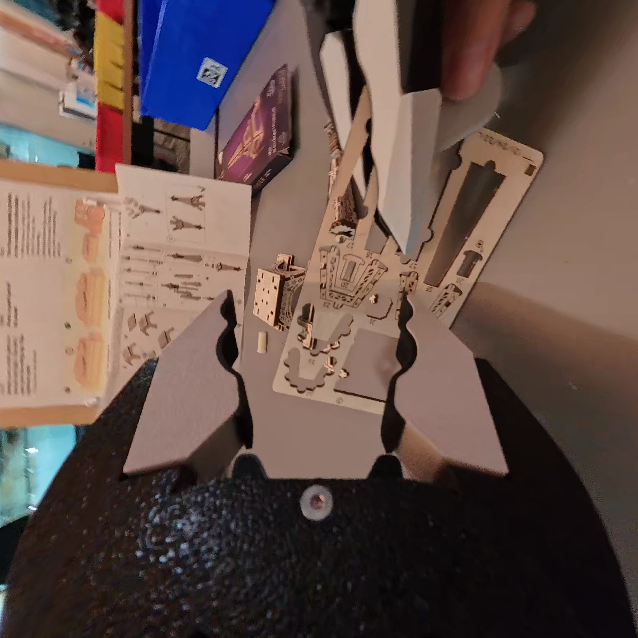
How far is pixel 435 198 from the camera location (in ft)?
0.483

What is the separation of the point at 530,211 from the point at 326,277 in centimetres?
10.4

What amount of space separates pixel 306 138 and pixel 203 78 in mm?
271

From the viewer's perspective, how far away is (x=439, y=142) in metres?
0.112

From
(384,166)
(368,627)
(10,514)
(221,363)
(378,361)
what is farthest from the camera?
(10,514)

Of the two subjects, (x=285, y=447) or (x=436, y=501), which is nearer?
(x=436, y=501)

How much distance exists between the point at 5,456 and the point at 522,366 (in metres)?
6.761

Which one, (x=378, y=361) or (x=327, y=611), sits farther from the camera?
(x=378, y=361)

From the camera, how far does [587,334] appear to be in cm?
11.5

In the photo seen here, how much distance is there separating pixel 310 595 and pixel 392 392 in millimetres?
49

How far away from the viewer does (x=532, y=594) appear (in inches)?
1.57

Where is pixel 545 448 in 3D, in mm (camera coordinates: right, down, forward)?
(54, 31, 63)

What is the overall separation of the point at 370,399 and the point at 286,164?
0.851 ft

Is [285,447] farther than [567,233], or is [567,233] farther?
[285,447]

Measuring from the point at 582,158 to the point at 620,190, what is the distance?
2.1 cm

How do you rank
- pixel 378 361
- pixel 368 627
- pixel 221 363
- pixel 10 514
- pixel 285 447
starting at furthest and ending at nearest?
pixel 10 514, pixel 285 447, pixel 378 361, pixel 221 363, pixel 368 627

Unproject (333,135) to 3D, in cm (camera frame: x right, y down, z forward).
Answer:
(1.2, -15.2, 22.1)

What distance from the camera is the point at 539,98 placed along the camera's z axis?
12.8 centimetres

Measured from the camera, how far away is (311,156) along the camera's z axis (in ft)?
0.862

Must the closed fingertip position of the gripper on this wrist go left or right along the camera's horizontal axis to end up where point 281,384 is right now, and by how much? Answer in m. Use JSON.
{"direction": "left", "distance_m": 0.022}

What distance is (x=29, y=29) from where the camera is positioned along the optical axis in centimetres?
404.5

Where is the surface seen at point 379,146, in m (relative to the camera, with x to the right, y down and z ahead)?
(0.025, -0.070, 0.109)

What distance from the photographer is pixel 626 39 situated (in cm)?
10.6

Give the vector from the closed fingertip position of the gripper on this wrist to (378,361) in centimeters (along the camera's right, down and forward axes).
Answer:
(4.4, 4.6, 4.7)

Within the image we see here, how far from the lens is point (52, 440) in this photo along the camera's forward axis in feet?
14.393

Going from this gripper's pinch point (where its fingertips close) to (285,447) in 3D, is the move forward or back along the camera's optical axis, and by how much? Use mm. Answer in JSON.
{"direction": "forward", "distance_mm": 147}

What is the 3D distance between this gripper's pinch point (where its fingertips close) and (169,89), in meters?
0.483
